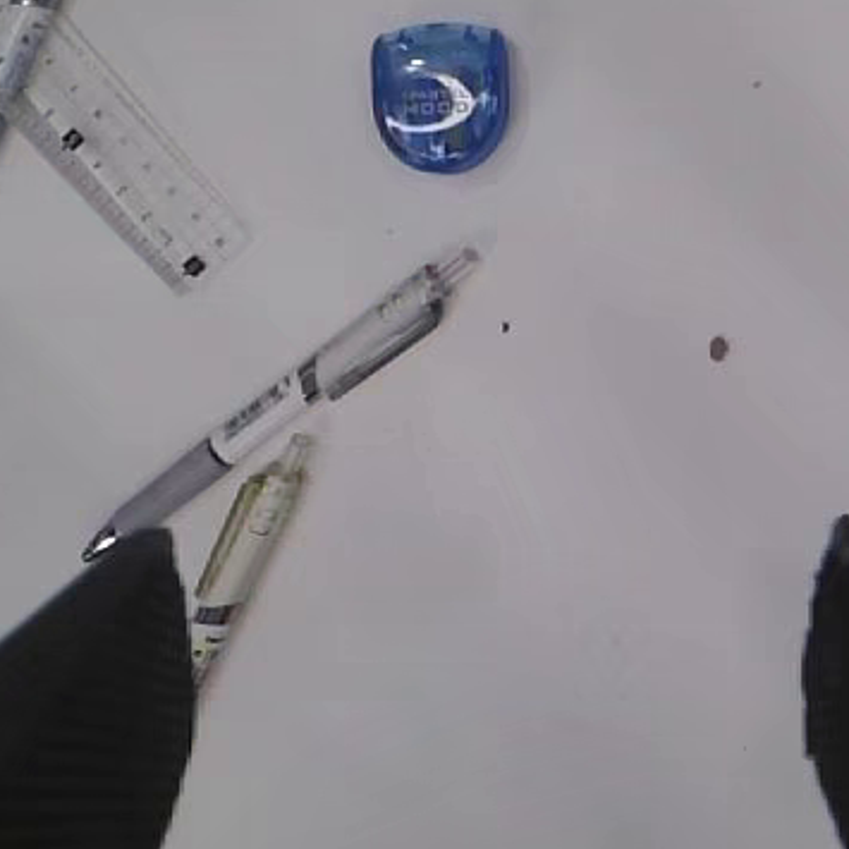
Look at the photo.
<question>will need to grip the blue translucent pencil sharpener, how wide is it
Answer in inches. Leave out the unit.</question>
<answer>1.4</answer>
